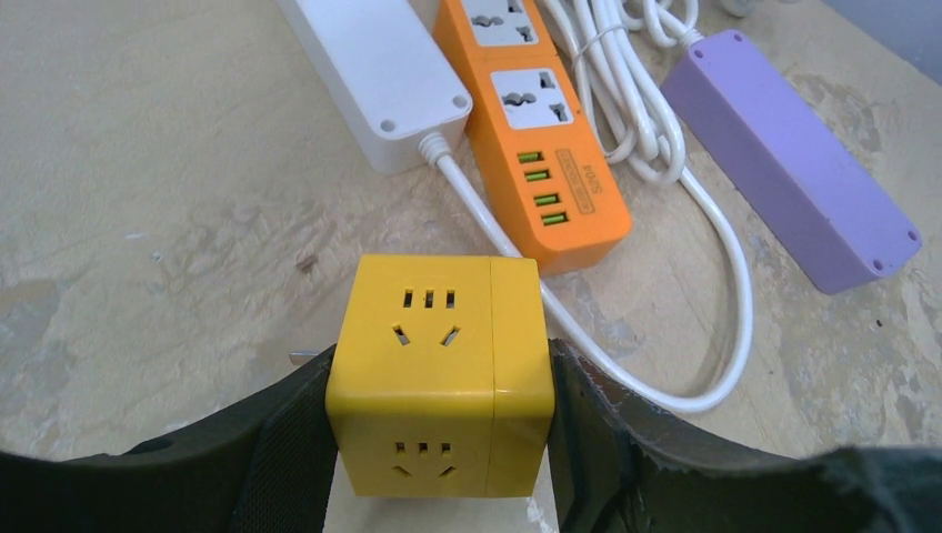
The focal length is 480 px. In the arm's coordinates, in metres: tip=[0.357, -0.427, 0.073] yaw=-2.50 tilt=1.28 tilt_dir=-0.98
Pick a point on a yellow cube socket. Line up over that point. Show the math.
Yellow cube socket: at (440, 385)
Going straight down, the gripper lands at: (452, 348)
Offset right in the image ≈ -0.006 m
Offset up in the image ≈ -0.017 m
Image right, in the arm's axes = (cos(yaw), sin(yaw)) = (cos(-2.50), sin(-2.50)) = (-0.801, -0.598)
Image up, in the arm's axes = (-sin(yaw), cos(yaw)) = (0.598, -0.801)
Move = offset right * image right + offset up * image up = -0.006 * (-0.801, -0.598) + (-0.017) * (0.598, -0.801) = (-0.005, 0.017) m
Target = tip + move = (0.357, -0.427) + (-0.005, 0.017) = (0.352, -0.410) m
Distance to move = sqrt((-0.005)^2 + 0.017^2) = 0.018 m
Lined up to begin with (within 0.02 m)? 0.018 < 0.02, so yes
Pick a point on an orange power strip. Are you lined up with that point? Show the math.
Orange power strip: at (560, 211)
Going straight down, the gripper lands at: (452, 348)
Offset right in the image ≈ 0.048 m
Offset up in the image ≈ 0.070 m
Image right, in the arm's axes = (cos(yaw), sin(yaw)) = (cos(-2.50), sin(-2.50)) = (-0.801, -0.598)
Image up, in the arm's axes = (-sin(yaw), cos(yaw)) = (0.598, -0.801)
Move = offset right * image right + offset up * image up = 0.048 * (-0.801, -0.598) + 0.070 * (0.598, -0.801) = (0.003, -0.085) m
Target = tip + move = (0.357, -0.427) + (0.003, -0.085) = (0.360, -0.512) m
Distance to move = sqrt(0.003^2 + (-0.085)^2) = 0.085 m
Lined up (within 0.02 m)? 0.085 >= 0.02, so no
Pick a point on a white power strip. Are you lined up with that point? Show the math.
White power strip: at (400, 97)
Going straight down, the gripper lands at: (452, 348)
Offset right in the image ≈ -0.024 m
Offset up in the image ≈ 0.115 m
Image right, in the arm's axes = (cos(yaw), sin(yaw)) = (cos(-2.50), sin(-2.50)) = (-0.801, -0.598)
Image up, in the arm's axes = (-sin(yaw), cos(yaw)) = (0.598, -0.801)
Move = offset right * image right + offset up * image up = -0.024 * (-0.801, -0.598) + 0.115 * (0.598, -0.801) = (0.088, -0.078) m
Target = tip + move = (0.357, -0.427) + (0.088, -0.078) = (0.445, -0.505) m
Distance to move = sqrt(0.088^2 + (-0.078)^2) = 0.118 m
Lined up (within 0.02 m)? 0.118 >= 0.02, so no
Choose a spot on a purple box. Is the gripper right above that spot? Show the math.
Purple box: at (845, 232)
Going straight down, the gripper lands at: (452, 348)
Offset right in the image ≈ 0.204 m
Offset up in the image ≈ 0.079 m
Image right, in the arm's axes = (cos(yaw), sin(yaw)) = (cos(-2.50), sin(-2.50)) = (-0.801, -0.598)
Image up, in the arm's axes = (-sin(yaw), cos(yaw)) = (0.598, -0.801)
Move = offset right * image right + offset up * image up = 0.204 * (-0.801, -0.598) + 0.079 * (0.598, -0.801) = (-0.116, -0.185) m
Target = tip + move = (0.357, -0.427) + (-0.116, -0.185) = (0.241, -0.612) m
Distance to move = sqrt((-0.116)^2 + (-0.185)^2) = 0.218 m
Lined up (within 0.02 m)? 0.218 >= 0.02, so no
